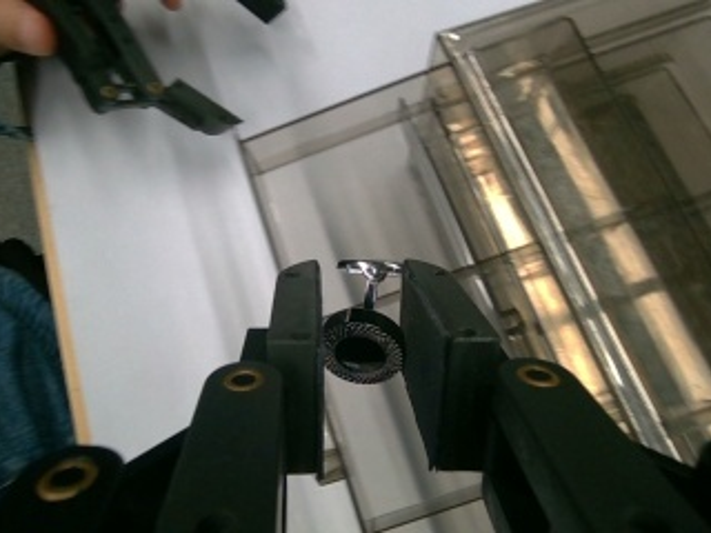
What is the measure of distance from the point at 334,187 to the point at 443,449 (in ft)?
0.704

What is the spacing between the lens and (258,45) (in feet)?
0.994

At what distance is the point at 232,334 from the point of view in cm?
25.5

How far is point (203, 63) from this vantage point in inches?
11.79

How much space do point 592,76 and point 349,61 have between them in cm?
15.8

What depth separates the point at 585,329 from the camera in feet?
0.502

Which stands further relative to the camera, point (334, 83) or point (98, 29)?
point (334, 83)

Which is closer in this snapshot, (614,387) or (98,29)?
(614,387)

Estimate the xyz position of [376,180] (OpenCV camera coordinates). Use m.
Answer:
(0.012, -0.049, 0.279)

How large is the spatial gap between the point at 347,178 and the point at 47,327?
239 millimetres

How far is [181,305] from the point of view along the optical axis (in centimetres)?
25.9

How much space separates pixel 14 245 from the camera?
39.0 cm

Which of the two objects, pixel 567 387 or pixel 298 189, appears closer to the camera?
pixel 567 387

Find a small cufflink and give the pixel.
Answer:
[361, 340]

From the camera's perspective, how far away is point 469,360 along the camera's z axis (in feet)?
0.245

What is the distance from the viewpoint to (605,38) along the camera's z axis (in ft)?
0.718

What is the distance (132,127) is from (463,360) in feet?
0.924

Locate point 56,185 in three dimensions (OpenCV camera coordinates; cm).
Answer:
(-18.1, -4.9, 27.8)
